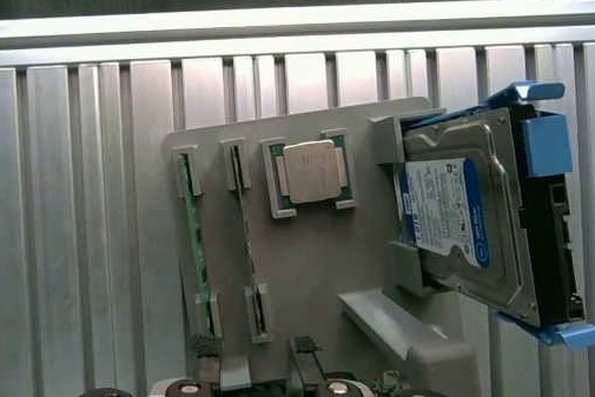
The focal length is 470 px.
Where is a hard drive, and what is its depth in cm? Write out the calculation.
Pixel: (481, 183)
Endpoints: (477, 107), (495, 308)
Apparent size = √((495 − 477)² + (308 − 107)²) = 202 px
Physical size ≈ 10.4 cm
Distance = focal length × physical size ÷ apparent size = 470 × 10.4 ÷ 202 = 24.2 cm
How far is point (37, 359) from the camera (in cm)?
35.0
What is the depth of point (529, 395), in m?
0.363
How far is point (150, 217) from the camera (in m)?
0.353
